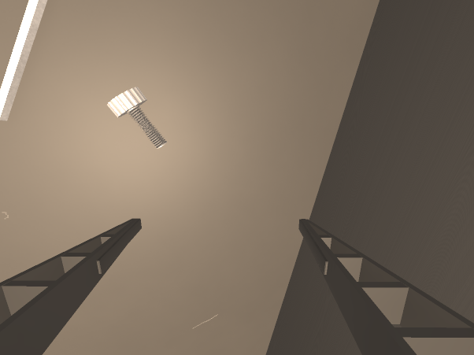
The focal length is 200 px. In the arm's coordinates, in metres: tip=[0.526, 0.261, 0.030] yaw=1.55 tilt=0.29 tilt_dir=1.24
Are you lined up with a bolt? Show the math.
Bolt: pixel (131, 105)
Spot straight below the gripper: (209, 191)
Error right in the image ~ -0.041 m
Error up in the image ~ 0.064 m
Image right, in the arm's axes = (cos(yaw), sin(yaw)) = (cos(1.55), sin(1.55)) = (0.021, 1.000)
Image up, in the arm's axes = (-sin(yaw), cos(yaw)) = (-1.000, 0.021)
Move = error right * image right + error up * image up = -0.041 * (0.021, 1.000) + 0.064 * (-1.000, 0.021) = (-0.065, -0.040) m
New position = tip + move = (0.526, 0.261) + (-0.065, -0.040) = (0.461, 0.221) m
Distance to move = sqrt((-0.065)**2 + (-0.040)**2) = 0.076 m
Lined up (within 0.02 m)? 0.076 >= 0.02, so no
